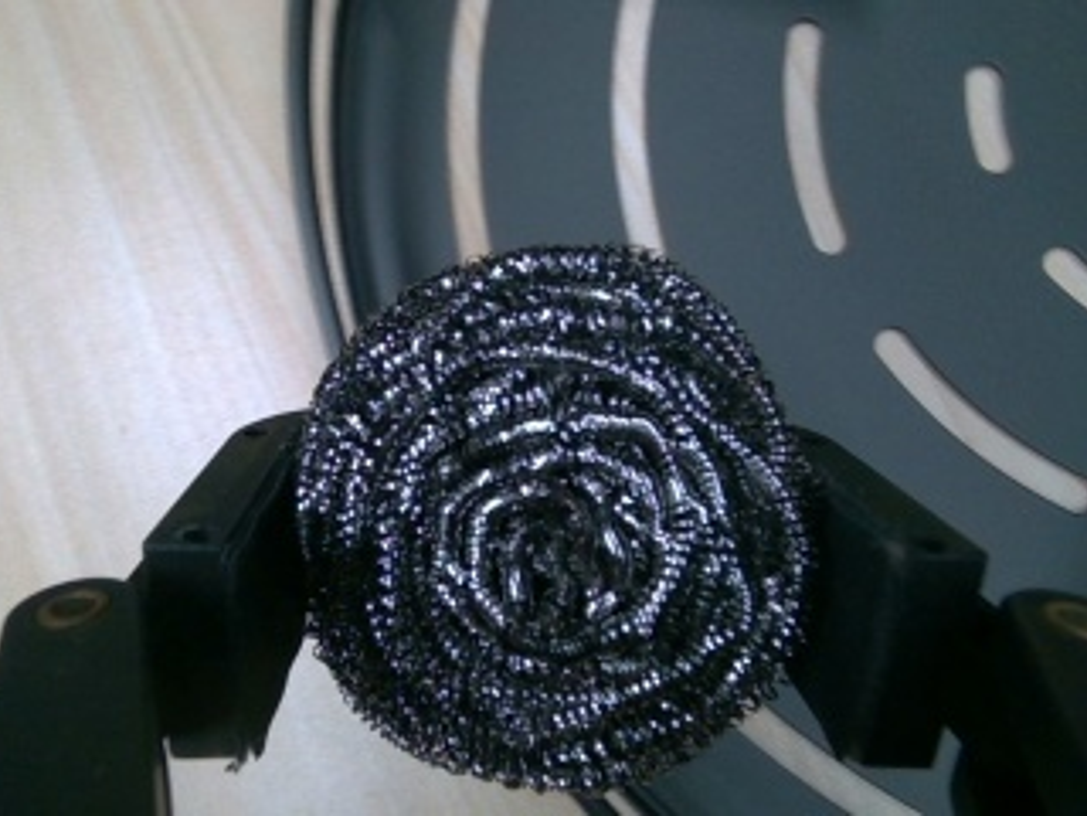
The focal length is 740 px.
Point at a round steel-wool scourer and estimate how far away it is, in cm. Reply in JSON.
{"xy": [555, 477], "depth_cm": 6.2}
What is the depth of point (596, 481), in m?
0.061
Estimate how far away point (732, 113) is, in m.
0.174
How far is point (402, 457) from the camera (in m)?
0.064
